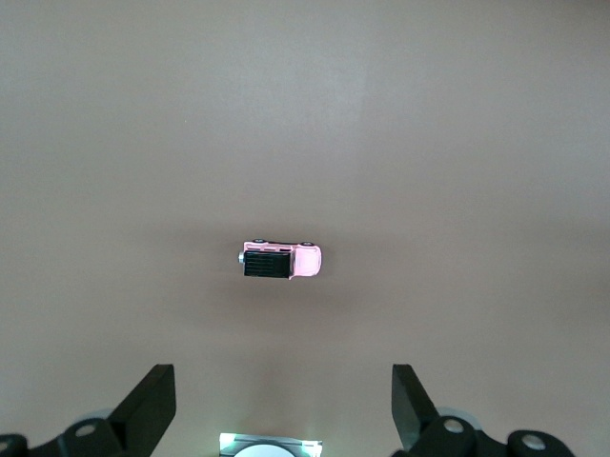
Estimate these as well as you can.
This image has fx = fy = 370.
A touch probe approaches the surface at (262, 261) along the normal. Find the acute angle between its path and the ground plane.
90°.
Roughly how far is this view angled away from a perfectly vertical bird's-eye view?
12°.
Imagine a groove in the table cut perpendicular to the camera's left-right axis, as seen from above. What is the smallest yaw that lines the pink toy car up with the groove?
82°.
